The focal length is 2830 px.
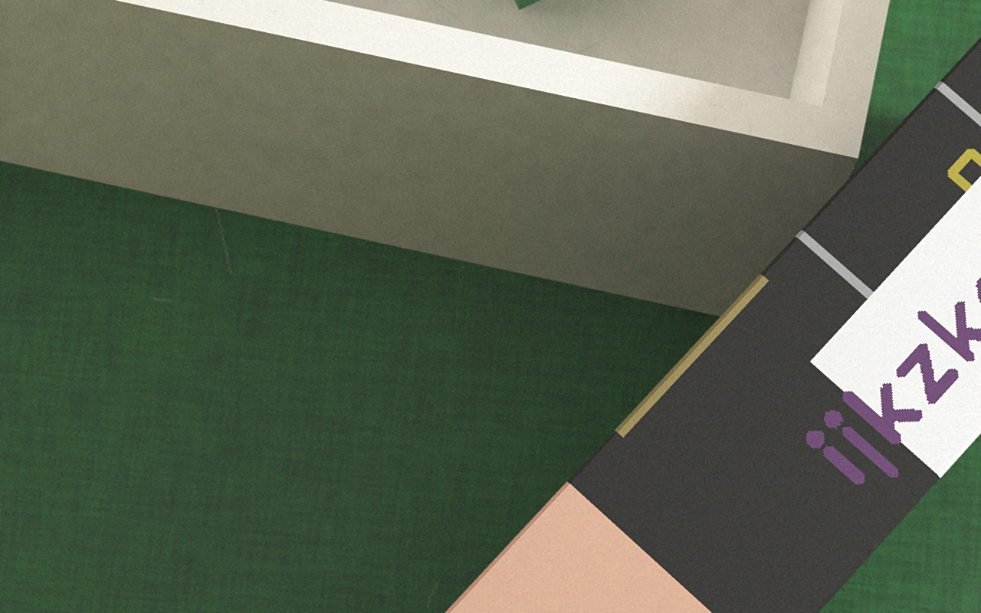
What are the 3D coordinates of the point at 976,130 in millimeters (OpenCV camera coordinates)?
(99, -36, 576)

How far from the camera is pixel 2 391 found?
2.519 feet

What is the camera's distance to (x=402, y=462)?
764mm

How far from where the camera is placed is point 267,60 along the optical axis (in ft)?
2.075

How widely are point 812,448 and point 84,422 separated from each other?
268 mm

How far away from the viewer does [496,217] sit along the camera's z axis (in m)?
0.723

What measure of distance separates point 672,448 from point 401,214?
0.197 meters

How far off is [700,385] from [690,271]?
6.71 inches

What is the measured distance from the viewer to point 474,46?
612 millimetres

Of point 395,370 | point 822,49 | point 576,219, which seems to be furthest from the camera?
point 395,370

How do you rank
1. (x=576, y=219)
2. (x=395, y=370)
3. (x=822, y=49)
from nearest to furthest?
(x=822, y=49) < (x=576, y=219) < (x=395, y=370)

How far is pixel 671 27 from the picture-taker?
78.8cm

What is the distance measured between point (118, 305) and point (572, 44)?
14.5 cm

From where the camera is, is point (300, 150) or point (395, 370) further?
point (395, 370)

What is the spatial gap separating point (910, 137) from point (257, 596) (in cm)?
25.8

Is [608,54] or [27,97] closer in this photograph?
[27,97]

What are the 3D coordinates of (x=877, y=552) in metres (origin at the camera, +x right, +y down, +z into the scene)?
(0.104, 0.066, 0.758)

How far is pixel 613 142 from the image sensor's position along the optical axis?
635mm

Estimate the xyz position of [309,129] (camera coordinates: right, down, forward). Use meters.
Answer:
(-0.044, -0.043, 0.681)

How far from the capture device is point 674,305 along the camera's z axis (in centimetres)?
77.2

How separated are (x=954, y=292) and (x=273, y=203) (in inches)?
9.68

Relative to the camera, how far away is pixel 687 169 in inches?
25.32

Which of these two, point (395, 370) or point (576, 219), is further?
point (395, 370)
